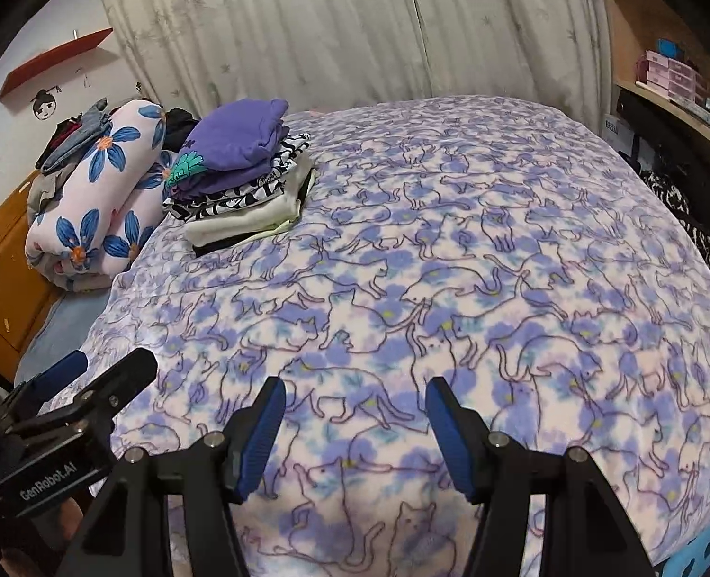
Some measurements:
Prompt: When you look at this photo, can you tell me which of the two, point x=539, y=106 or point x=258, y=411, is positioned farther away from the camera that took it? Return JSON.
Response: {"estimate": "point x=539, y=106"}

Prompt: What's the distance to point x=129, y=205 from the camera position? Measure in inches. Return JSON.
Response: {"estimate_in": 27.1}

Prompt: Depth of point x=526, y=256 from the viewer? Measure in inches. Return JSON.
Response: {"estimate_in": 15.4}

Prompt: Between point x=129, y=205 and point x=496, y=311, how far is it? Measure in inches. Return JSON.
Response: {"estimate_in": 39.6}

